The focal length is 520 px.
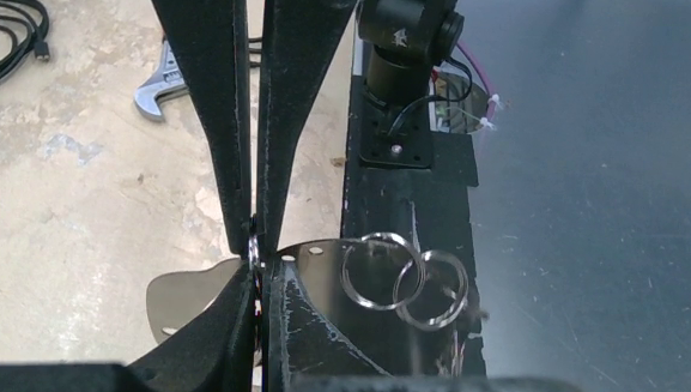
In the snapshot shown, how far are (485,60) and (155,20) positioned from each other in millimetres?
394

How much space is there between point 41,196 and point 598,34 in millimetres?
655

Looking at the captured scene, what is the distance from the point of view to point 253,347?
112 mm

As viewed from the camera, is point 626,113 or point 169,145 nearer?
point 169,145

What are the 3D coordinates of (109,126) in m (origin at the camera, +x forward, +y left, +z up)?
(0.495, 0.238, 0.070)

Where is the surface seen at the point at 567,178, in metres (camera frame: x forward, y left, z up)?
(0.511, -0.210, 0.017)

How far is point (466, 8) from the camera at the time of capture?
2.171 feet

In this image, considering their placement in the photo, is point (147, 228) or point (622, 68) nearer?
point (147, 228)

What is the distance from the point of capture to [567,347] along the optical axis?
409mm

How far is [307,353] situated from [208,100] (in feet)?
0.175

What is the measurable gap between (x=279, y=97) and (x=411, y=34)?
0.353 metres

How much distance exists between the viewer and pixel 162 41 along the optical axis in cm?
57.4

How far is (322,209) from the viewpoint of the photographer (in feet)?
1.528

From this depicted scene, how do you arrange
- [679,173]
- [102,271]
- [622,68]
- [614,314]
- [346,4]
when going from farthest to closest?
1. [622,68]
2. [679,173]
3. [614,314]
4. [102,271]
5. [346,4]

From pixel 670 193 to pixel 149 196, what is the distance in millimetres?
487

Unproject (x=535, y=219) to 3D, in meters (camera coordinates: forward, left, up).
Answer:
(0.477, -0.168, -0.021)

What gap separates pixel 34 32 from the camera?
0.546 metres

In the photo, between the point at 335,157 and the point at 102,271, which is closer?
the point at 102,271

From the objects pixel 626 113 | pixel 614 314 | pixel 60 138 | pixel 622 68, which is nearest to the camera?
pixel 614 314

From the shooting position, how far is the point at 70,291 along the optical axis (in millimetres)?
390

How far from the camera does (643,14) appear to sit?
692 mm

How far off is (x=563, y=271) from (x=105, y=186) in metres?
0.407

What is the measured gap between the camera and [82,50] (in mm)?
554
